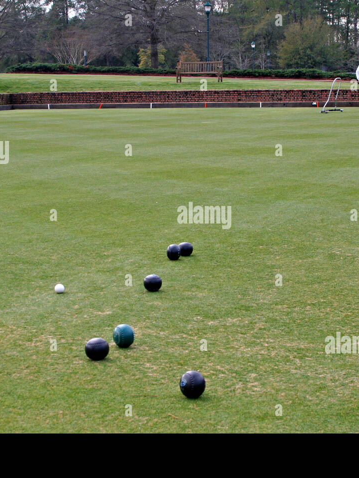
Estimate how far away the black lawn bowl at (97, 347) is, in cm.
457.0
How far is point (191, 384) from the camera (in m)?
3.947
